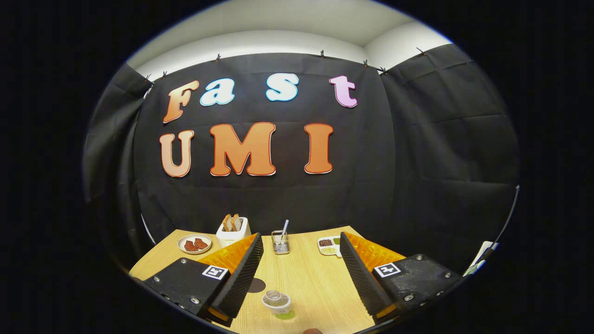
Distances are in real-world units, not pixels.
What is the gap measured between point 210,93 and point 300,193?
87.3 centimetres

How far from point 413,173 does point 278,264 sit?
2.853 feet

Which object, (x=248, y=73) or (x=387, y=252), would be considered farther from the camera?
(x=248, y=73)

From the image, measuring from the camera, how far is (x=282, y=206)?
765 mm

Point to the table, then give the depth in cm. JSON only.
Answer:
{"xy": [315, 273], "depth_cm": 42.7}

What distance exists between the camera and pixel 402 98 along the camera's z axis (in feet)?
2.349

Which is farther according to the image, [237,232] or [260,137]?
[260,137]

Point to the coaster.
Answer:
[256,285]

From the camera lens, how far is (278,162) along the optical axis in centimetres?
74.5

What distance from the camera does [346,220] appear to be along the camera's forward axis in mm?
810

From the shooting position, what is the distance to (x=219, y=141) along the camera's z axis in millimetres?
701

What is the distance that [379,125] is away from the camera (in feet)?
2.665

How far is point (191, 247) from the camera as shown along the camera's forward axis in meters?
0.502

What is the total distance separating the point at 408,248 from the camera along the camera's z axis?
0.641 m

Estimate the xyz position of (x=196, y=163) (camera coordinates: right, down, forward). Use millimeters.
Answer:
(-580, -64, 700)

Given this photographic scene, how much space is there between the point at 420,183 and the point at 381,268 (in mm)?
862

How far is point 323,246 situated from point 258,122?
75.2 cm

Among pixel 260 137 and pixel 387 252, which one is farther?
pixel 260 137

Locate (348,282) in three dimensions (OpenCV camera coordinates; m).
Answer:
(0.155, 0.413, 0.354)

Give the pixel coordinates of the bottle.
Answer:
(277, 303)
